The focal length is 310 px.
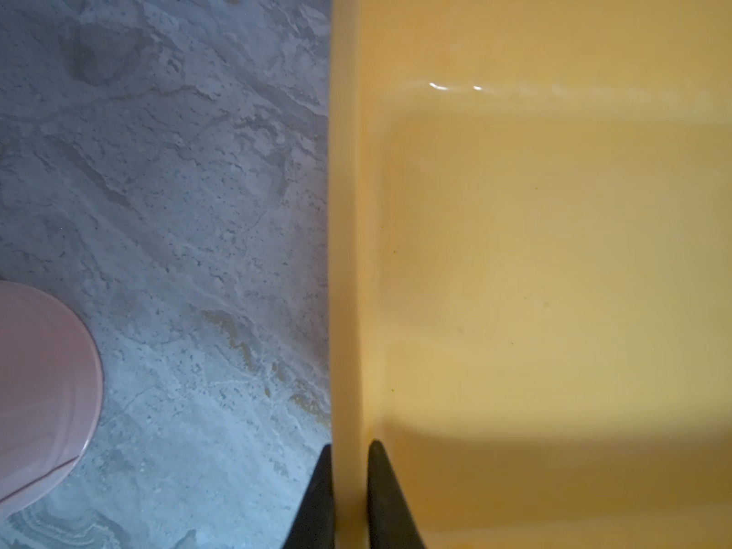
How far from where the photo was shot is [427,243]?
14.4cm

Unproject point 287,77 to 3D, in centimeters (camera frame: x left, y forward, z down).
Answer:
(4.0, 15.6, -9.4)

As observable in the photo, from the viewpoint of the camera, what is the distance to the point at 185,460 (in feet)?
0.435

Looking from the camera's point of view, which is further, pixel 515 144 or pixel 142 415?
pixel 515 144

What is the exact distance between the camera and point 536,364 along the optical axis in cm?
14.5

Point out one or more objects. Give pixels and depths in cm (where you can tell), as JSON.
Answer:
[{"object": "grey marble counter", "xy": [136, 213], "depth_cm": 13.9}, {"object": "storage box", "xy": [346, 237]}]

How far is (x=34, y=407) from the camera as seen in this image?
0.106 m

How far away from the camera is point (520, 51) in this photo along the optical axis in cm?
14.1

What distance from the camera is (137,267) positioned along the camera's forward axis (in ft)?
0.449

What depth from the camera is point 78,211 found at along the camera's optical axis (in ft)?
0.439

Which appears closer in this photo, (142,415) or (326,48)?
(142,415)

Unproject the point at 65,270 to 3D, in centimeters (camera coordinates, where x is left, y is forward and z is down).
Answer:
(13.3, 13.1, -0.2)

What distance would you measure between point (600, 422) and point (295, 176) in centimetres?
18.2

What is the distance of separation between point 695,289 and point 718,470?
0.081 metres

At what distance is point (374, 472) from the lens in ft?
0.258

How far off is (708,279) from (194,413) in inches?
10.09

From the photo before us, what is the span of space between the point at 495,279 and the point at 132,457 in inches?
7.03
